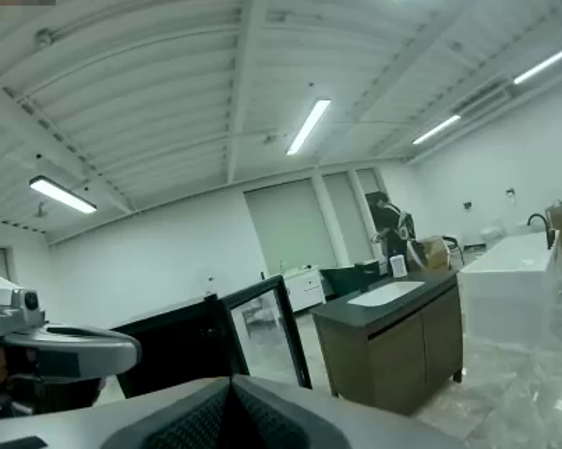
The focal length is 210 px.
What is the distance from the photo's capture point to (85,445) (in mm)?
20

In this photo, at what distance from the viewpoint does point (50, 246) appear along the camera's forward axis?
264.0 cm

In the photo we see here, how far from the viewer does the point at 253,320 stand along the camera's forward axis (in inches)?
24.50

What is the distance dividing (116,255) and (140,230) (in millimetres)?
660

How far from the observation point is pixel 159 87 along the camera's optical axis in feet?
5.510

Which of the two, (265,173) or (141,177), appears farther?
(265,173)

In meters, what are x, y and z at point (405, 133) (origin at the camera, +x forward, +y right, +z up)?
(4.164, 2.548, 1.914)

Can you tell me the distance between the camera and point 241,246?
3.911m

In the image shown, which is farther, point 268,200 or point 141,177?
point 268,200

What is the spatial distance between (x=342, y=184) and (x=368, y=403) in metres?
4.805

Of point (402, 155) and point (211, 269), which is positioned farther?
point (402, 155)

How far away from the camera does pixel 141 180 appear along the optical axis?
2976mm

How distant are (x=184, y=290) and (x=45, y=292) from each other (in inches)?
105.81

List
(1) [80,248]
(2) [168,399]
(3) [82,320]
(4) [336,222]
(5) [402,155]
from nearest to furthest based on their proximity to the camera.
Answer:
(2) [168,399] → (3) [82,320] → (1) [80,248] → (4) [336,222] → (5) [402,155]

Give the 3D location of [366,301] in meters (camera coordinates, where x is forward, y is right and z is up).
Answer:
(1.109, 0.485, -0.407)

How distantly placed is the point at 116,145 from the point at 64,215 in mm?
1991

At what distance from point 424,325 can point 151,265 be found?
12.662ft

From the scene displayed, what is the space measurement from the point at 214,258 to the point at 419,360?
11.139 feet

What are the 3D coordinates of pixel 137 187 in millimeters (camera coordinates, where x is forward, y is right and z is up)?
(3096, -2373, 733)

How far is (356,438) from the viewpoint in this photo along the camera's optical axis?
3.9 cm

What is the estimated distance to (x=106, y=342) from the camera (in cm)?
10.0

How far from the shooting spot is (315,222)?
4623 mm

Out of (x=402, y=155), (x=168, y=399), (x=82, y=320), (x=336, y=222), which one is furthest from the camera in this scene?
(x=402, y=155)
